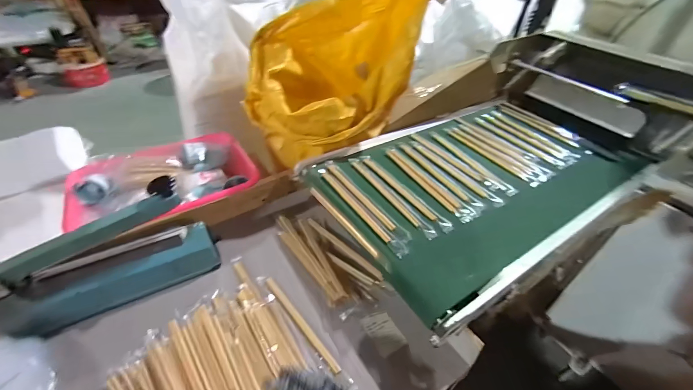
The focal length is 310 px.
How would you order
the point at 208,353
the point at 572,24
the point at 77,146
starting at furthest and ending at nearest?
1. the point at 572,24
2. the point at 77,146
3. the point at 208,353

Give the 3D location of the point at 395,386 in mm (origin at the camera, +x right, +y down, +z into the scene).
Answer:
(71, 279, 453)

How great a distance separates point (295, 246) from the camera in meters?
0.611

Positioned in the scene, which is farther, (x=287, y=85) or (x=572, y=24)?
(x=572, y=24)

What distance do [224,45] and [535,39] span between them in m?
0.900

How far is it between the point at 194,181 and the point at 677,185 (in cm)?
95.1

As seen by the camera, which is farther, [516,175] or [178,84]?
[178,84]

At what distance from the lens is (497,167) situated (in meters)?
0.667

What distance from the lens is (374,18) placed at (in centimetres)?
76.2

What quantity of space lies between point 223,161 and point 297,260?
0.357m

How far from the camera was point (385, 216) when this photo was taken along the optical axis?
545 mm

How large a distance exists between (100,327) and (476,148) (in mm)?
794

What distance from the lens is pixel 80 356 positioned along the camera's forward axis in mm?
454

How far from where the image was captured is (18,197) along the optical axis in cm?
88.7

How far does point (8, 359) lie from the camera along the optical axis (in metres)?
0.430

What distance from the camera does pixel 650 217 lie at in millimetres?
612

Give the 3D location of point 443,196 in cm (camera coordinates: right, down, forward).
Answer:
(18.4, 0.3, 59.0)

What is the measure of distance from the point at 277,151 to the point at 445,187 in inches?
16.79

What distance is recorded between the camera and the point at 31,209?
0.913 metres

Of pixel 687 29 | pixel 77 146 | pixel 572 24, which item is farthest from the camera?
pixel 572 24

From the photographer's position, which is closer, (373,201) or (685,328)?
(373,201)

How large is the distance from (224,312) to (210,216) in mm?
258

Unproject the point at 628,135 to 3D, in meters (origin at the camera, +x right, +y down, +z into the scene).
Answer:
(0.619, -0.131, 0.682)
